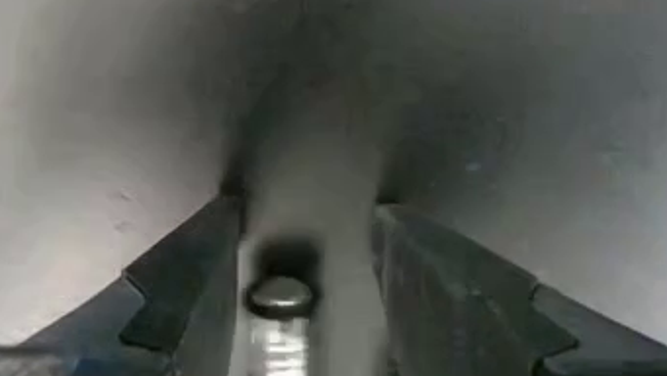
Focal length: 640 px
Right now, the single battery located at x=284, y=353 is 0.022 m from the gripper tips.
